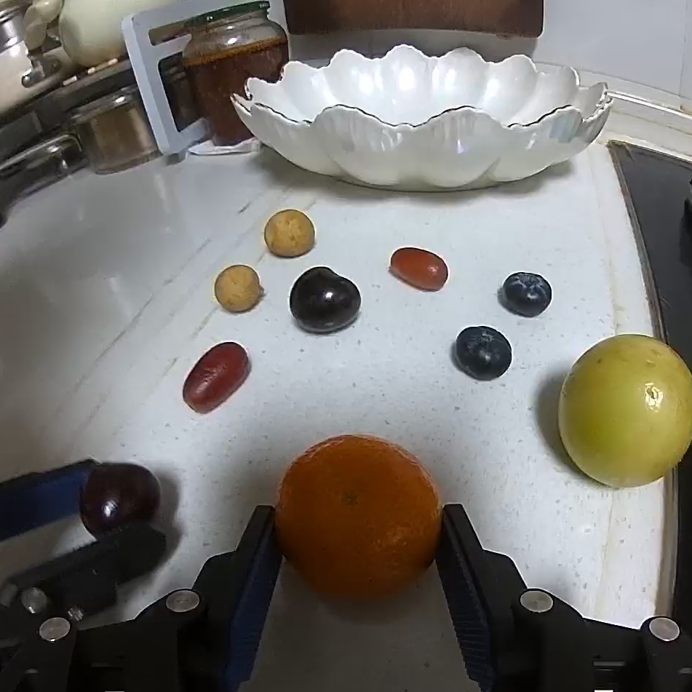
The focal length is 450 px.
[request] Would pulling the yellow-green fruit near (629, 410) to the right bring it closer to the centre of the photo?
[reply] No
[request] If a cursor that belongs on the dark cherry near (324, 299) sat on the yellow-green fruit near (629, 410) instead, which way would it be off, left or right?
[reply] Right
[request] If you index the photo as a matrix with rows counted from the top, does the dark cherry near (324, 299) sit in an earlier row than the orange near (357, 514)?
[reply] Yes
